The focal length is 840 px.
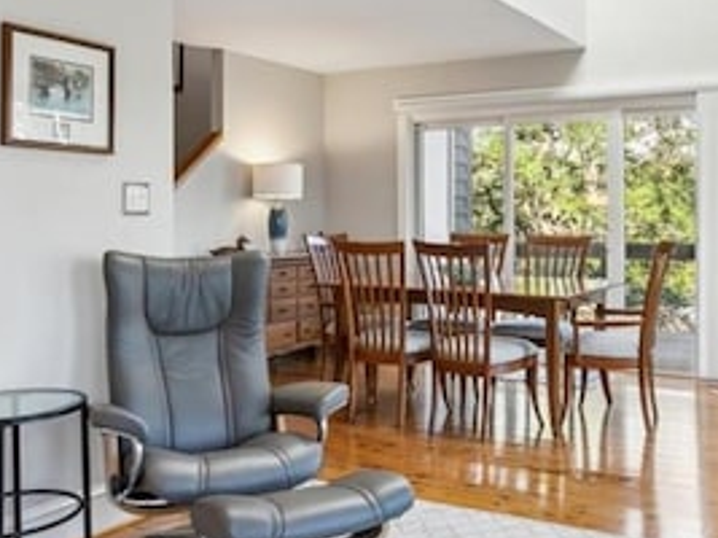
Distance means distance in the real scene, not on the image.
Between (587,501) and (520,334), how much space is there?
70.2 inches

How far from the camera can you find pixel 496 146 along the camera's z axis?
6748 mm

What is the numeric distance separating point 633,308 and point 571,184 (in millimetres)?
1068

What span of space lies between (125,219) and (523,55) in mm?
3970

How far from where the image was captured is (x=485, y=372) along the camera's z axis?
4298 millimetres

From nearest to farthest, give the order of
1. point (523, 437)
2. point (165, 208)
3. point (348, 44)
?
point (165, 208) → point (523, 437) → point (348, 44)

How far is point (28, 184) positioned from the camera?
3.00 m

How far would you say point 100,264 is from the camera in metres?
3.26

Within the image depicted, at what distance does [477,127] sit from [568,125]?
31.9 inches

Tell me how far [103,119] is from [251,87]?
3356 millimetres

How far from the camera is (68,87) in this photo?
10.2 feet

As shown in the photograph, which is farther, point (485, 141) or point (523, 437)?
point (485, 141)

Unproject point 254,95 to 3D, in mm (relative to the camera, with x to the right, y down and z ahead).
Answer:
(-780, -1351, 6502)

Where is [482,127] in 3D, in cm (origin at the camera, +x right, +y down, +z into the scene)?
(105, -118, 682)

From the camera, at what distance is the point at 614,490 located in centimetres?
350

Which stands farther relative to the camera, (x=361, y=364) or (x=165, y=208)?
(x=361, y=364)

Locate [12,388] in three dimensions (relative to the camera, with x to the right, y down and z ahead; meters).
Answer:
(-1.14, 0.39, 2.97)

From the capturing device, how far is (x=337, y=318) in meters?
5.02

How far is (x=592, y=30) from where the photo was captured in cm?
603

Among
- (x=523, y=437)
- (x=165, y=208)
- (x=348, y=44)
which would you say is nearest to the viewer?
(x=165, y=208)

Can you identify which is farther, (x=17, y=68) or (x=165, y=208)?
(x=165, y=208)

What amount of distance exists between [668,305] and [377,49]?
2852 millimetres

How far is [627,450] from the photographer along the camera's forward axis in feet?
13.3
